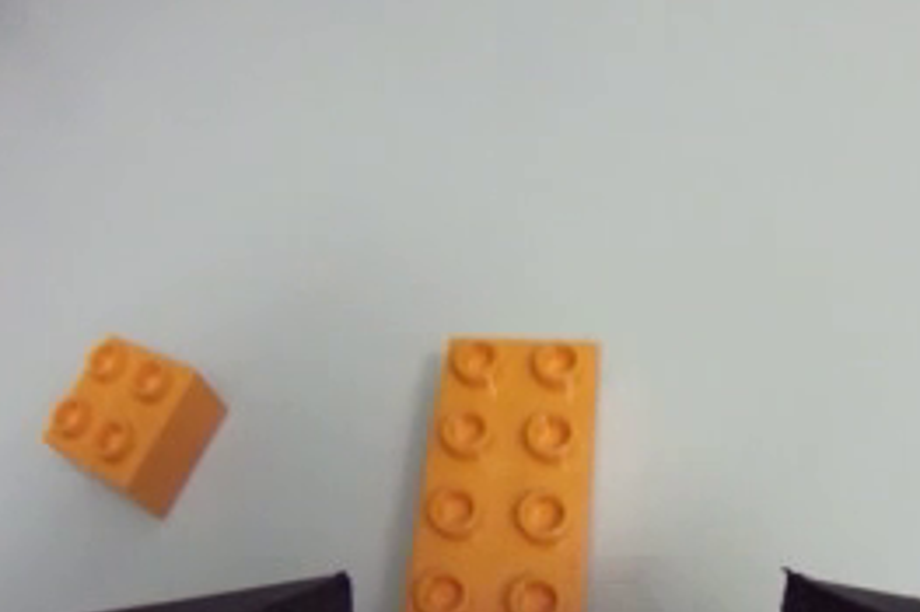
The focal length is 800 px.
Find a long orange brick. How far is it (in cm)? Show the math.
Location: (505, 487)
Opposite edges: (420, 492), (587, 505)
Span in the image = √((587 − 420)² + (505 − 492)²) = 168 px
Physical span ≈ 3.0 cm
Distance from the camera = focal length × physical span / span in the image = 800 × 3.0 / 168 = 14.3 cm
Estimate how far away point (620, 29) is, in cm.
24.7
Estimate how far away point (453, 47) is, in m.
0.246
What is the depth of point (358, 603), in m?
0.153
